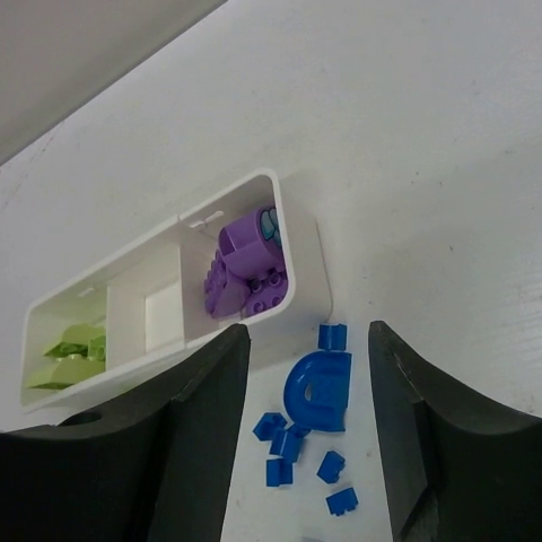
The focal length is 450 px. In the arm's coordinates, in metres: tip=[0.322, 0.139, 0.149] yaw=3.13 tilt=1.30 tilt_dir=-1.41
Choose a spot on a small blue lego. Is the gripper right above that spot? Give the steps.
Small blue lego: at (333, 463)
Spot straight below the gripper: (439, 379)
Offset right in the picture ≈ -0.067 m
Offset up in the picture ≈ -0.044 m
Picture right, in the arm's axes = (cos(yaw), sin(yaw)) = (cos(3.13), sin(3.13)) = (-1.000, 0.012)
Picture up, in the arm's axes = (-sin(yaw), cos(yaw)) = (-0.012, -1.000)
Move = offset right × picture right + offset up × picture up = -0.067 × (-1.000, 0.012) + (-0.044) × (-0.012, -1.000) = (0.068, 0.043) m
Target = tip + move = (0.322, 0.139) + (0.068, 0.043) = (0.390, 0.182) m
Distance to move = √(0.068² + 0.043²) = 0.080 m
Lined up (within 0.02 m)? 0.080 ≥ 0.02, so no
